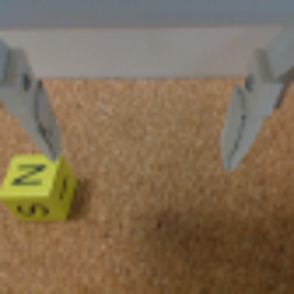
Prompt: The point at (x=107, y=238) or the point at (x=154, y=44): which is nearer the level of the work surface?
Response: the point at (x=107, y=238)

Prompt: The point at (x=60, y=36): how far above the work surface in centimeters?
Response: about 3 centimetres

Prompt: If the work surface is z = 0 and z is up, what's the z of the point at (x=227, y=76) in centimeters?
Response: about 0 centimetres

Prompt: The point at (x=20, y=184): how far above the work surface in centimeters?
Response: about 3 centimetres

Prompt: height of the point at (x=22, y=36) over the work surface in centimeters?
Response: about 3 centimetres

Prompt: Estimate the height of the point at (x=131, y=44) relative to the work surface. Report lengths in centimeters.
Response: about 2 centimetres

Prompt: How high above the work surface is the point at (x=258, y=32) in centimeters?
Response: about 3 centimetres

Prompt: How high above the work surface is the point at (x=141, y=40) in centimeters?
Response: about 3 centimetres

